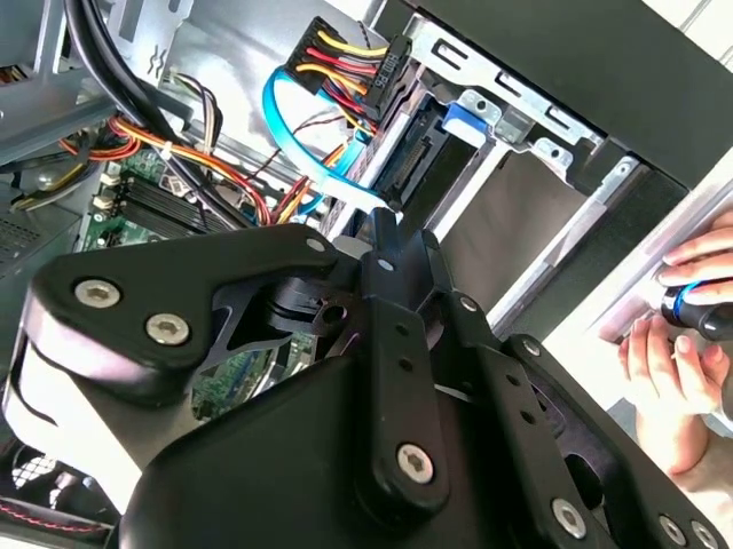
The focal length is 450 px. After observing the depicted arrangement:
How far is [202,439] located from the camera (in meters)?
0.061

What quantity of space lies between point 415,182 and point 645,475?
0.431ft

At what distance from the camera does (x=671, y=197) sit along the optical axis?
167 millimetres

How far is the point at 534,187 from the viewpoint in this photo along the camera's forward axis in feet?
0.852

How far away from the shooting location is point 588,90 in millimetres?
149

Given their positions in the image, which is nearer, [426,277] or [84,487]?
[426,277]

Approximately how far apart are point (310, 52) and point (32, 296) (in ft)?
0.427

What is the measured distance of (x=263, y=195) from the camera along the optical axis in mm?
348

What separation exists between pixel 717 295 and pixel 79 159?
0.458 meters

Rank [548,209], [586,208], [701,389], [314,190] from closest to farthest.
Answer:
[586,208]
[548,209]
[314,190]
[701,389]

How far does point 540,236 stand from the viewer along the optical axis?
0.230 meters

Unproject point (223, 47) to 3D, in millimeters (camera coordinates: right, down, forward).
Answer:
(-94, -150, 299)

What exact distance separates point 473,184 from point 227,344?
0.126 meters

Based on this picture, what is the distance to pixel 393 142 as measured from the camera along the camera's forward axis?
0.606 feet

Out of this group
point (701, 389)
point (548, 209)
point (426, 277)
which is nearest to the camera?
point (426, 277)

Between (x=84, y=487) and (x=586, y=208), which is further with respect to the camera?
(x=84, y=487)

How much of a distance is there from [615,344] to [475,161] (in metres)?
0.321

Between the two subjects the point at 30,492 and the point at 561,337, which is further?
the point at 561,337

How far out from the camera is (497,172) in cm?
32.5

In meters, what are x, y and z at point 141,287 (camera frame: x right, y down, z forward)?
(-0.037, 0.003, 0.075)

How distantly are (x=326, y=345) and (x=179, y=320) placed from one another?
47 millimetres

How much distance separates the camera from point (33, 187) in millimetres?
341

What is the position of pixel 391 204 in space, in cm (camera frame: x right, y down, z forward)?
(1.1, -2.9, 19.3)
